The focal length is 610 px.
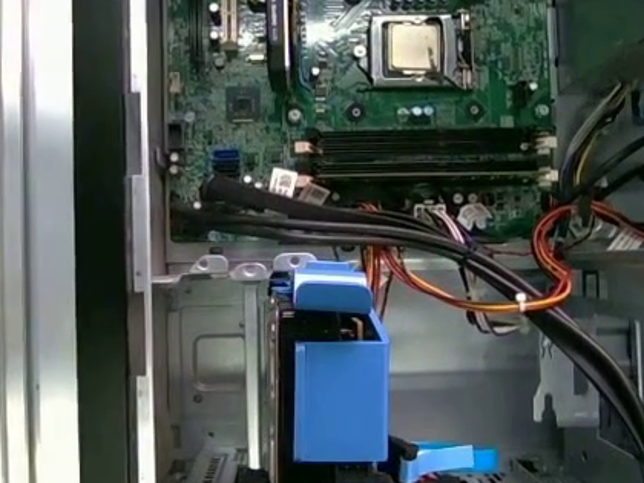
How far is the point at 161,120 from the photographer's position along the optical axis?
1.233 ft

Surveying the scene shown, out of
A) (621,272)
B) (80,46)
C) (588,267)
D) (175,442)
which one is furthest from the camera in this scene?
(175,442)

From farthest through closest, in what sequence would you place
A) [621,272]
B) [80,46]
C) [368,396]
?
[621,272] > [80,46] > [368,396]

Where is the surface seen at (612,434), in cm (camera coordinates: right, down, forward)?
(15.7, 10.5, 33.3)

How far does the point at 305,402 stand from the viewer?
0.125 meters

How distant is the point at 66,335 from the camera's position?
0.386 m

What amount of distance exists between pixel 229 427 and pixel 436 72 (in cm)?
25.9

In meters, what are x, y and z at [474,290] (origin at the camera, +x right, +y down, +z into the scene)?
(0.083, 0.027, 0.335)

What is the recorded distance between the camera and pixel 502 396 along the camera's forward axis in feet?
1.311

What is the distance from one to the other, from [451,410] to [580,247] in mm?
130

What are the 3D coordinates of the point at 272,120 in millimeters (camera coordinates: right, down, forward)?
(-32, -76, 383)

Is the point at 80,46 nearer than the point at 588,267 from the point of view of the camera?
Yes

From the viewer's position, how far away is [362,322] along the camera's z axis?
5.43 inches

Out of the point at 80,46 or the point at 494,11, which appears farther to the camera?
the point at 494,11

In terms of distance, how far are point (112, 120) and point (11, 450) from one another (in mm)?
273

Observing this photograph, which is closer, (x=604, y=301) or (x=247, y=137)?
(x=604, y=301)

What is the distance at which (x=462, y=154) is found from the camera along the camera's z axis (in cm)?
38.0

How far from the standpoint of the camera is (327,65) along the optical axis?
0.386 meters

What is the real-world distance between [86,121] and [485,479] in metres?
0.308

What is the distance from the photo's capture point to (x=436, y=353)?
398 mm

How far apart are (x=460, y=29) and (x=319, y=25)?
89 millimetres

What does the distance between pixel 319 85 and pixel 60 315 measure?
0.736 ft

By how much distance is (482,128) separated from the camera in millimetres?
384
